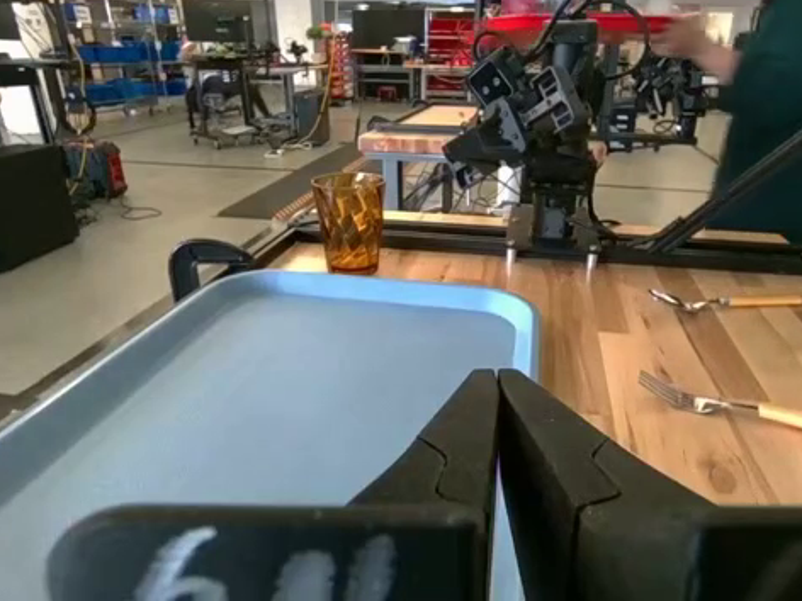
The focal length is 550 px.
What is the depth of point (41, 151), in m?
3.002
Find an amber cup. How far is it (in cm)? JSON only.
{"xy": [347, 190], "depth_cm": 67.0}
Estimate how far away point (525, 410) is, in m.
0.085
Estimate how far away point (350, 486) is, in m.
0.358
